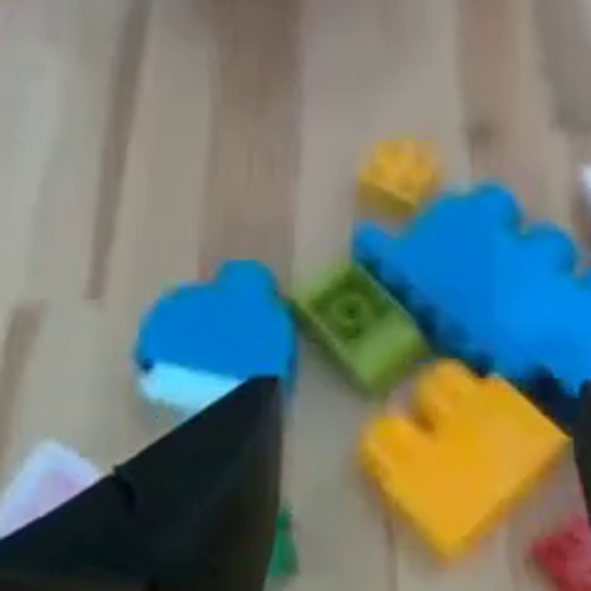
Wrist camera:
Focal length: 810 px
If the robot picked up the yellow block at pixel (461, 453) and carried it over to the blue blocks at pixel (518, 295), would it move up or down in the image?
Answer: up
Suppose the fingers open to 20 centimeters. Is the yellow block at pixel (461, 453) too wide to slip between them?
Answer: no
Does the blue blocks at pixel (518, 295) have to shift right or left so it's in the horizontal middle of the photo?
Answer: left
